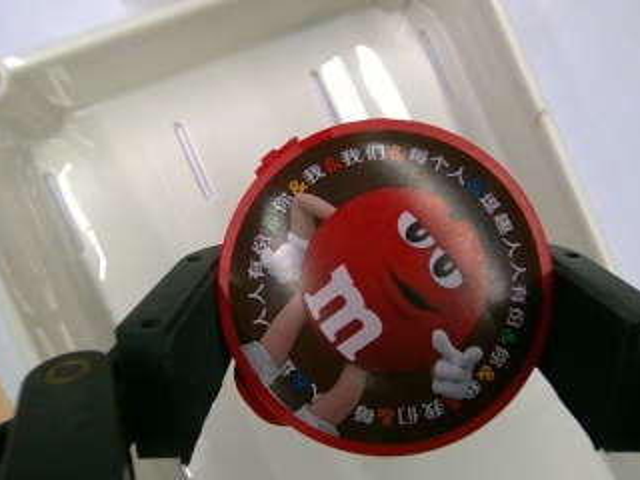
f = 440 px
Prompt: Distance from the tray seen at column 9, row 129 to the round red candy tin seen at column 385, row 291? Answer in inches.
Response: 6 in

Prompt: Looking at this photo, what's the depth of the tray seen at column 9, row 129? Answer in inches.
Response: 7 in

Prompt: Determine the distance from the point at column 461, row 237 to the point at column 593, row 291. Answer in inches.
Response: 1 in

Prompt: What is the depth value of the round red candy tin seen at column 385, row 291? Answer in inches.
Response: 3 in

